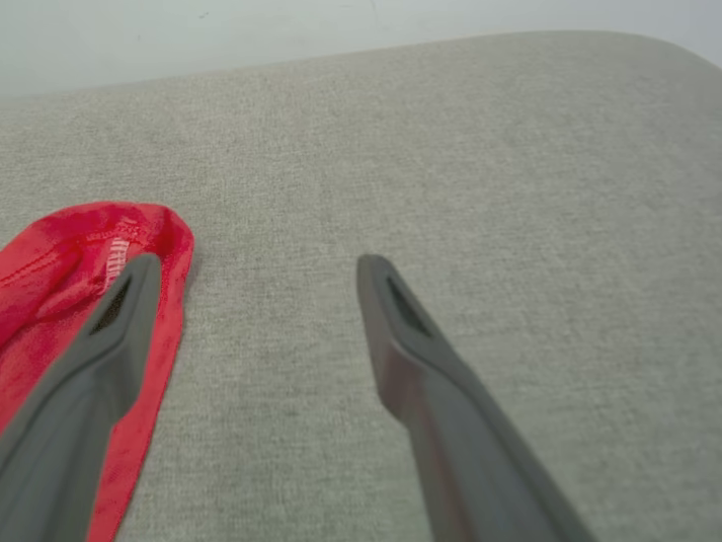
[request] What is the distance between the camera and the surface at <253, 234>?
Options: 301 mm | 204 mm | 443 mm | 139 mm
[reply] 204 mm
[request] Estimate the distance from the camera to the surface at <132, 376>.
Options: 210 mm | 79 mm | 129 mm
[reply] 79 mm
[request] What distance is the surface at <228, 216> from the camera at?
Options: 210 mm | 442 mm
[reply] 210 mm
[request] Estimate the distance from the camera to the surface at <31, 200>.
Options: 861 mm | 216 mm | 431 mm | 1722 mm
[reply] 216 mm
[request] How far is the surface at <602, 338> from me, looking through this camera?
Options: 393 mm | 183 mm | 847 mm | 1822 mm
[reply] 183 mm
